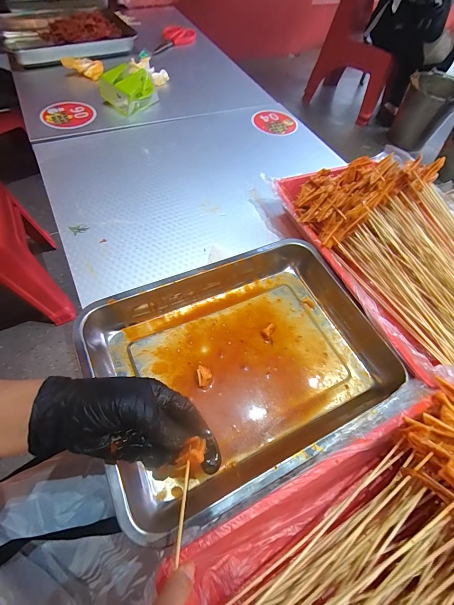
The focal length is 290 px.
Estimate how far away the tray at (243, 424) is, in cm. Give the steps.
Opposite edges: (118, 523), (402, 362)
Physical size ≈ 41.1 cm
Size in the image = √((402 − 118)² + (523 − 362)²) = 326 px
Depth = focal length × physical size ÷ size in the image = 290 × 41.1 ÷ 326 = 36.6 cm
